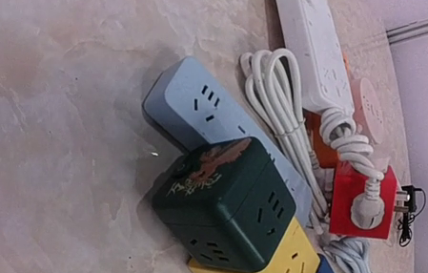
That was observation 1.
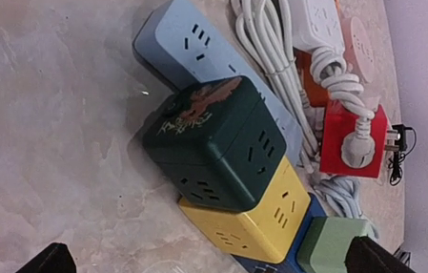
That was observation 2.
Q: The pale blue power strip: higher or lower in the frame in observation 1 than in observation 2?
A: lower
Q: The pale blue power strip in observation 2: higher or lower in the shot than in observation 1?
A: higher
